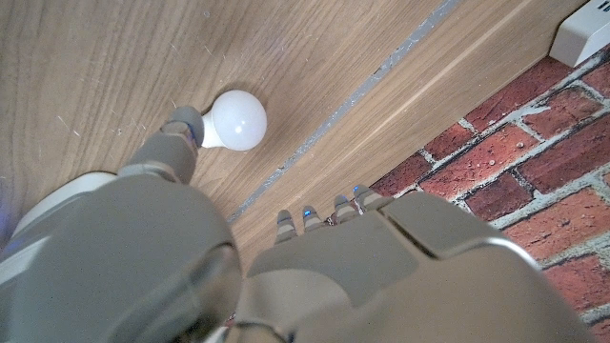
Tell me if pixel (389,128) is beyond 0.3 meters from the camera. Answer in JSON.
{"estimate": true}
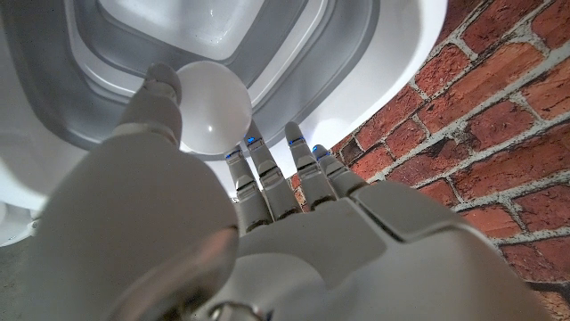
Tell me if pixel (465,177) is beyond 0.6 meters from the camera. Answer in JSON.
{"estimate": false}
